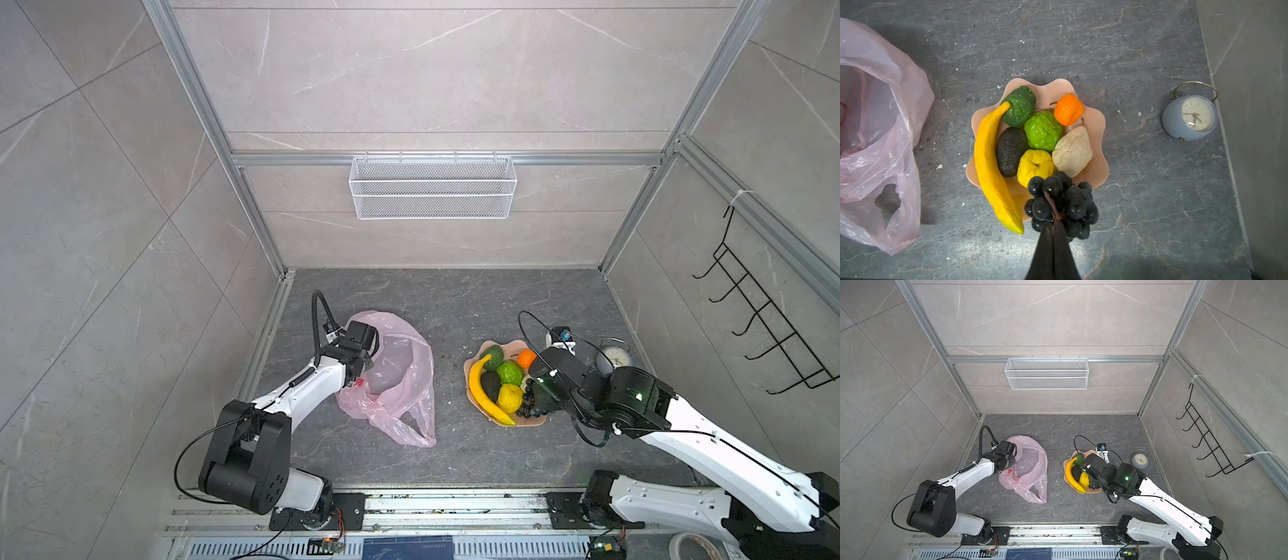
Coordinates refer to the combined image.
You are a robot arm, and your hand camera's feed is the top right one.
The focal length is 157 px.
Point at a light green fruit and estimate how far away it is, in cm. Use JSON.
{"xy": [1043, 131], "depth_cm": 27.7}
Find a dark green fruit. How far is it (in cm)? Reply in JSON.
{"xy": [1020, 105], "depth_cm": 27.2}
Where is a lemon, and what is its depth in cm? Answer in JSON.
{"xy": [1034, 165], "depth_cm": 26.3}
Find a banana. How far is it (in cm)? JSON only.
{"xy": [989, 165], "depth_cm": 26.0}
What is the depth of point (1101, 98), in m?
0.369
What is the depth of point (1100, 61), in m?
0.390
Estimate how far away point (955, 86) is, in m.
0.370
